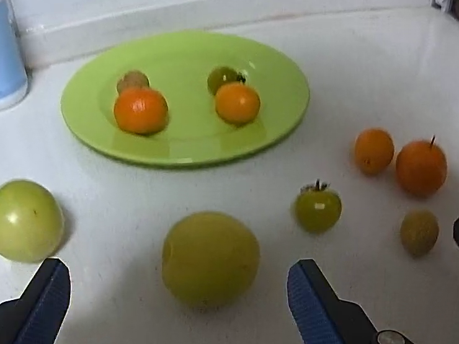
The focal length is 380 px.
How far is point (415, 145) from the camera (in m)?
0.232
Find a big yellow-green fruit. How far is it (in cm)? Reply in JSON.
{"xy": [208, 253], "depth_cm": 17.3}
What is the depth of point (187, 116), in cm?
32.2
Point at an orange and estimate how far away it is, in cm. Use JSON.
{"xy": [374, 144], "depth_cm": 24.8}
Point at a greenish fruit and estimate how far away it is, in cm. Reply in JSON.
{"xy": [22, 216], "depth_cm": 19.9}
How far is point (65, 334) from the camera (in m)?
0.186
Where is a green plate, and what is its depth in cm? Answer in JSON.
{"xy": [177, 62], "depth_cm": 39.4}
